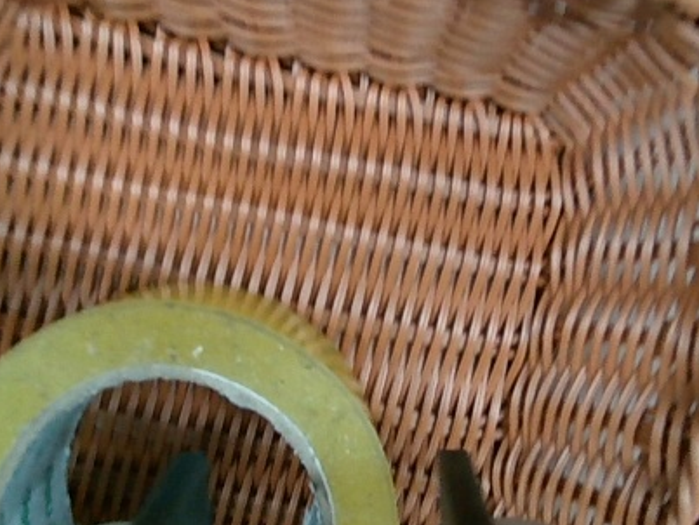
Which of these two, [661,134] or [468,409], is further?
[468,409]

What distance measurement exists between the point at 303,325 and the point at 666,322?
97 mm

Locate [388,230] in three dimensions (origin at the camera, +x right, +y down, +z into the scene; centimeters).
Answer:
(1.2, -1.0, 20.2)

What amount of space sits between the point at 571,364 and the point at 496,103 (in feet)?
0.258

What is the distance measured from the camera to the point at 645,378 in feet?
0.538

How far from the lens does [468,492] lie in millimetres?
137

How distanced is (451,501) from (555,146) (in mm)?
114

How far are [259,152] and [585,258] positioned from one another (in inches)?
3.91

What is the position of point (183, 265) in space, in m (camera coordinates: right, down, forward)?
(-0.049, 0.001, 0.200)

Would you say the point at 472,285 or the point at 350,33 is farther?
the point at 472,285

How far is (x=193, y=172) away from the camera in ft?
0.653

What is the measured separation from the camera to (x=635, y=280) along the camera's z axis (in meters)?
0.174

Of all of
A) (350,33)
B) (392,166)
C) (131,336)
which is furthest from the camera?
(392,166)

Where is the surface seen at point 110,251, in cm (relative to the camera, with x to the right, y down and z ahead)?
(-7.0, -0.3, 19.9)

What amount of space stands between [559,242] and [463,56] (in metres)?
0.062

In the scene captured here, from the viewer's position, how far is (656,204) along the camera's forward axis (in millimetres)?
172

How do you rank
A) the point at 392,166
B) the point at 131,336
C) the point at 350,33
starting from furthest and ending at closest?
1. the point at 392,166
2. the point at 350,33
3. the point at 131,336

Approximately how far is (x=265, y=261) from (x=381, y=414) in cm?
5.7

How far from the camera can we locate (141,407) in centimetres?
20.6

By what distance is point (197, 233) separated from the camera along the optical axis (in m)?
0.200

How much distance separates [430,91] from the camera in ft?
0.647

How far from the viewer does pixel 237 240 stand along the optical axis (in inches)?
7.89
